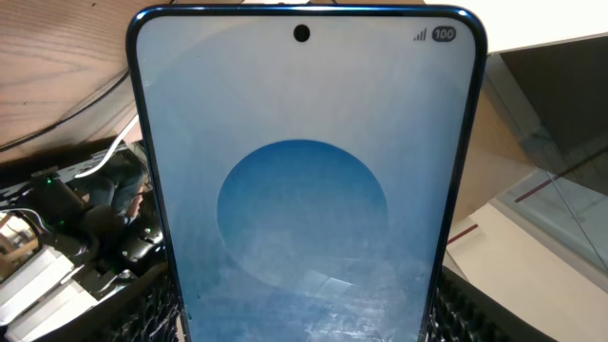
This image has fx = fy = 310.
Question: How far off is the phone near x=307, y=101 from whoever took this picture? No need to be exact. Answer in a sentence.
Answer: Measured from the camera, the phone near x=307, y=101 is 7 centimeters away.

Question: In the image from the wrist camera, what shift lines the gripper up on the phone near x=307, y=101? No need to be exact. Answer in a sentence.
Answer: For a straight-on approach to the phone near x=307, y=101, shift the end effector 0 centimeters right and 6 centimeters up.

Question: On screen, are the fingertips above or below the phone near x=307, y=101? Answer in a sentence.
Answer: The fingertips appear below the phone near x=307, y=101 in the camera image.

